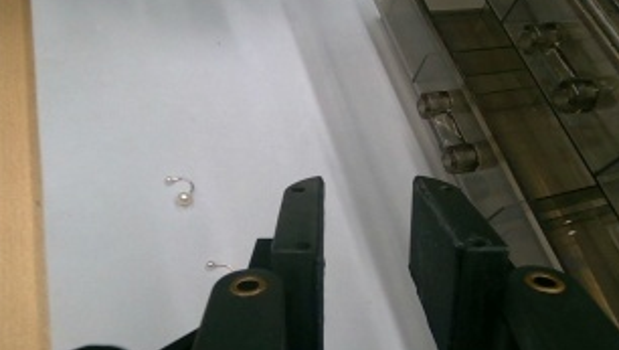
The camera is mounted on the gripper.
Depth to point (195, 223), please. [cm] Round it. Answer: 19 centimeters.
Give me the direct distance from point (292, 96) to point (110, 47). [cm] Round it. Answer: 9 centimeters.
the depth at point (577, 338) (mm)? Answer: 57 millimeters.
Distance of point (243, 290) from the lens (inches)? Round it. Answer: 3 inches.
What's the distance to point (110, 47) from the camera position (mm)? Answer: 226 millimeters.
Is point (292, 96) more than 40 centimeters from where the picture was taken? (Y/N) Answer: N.
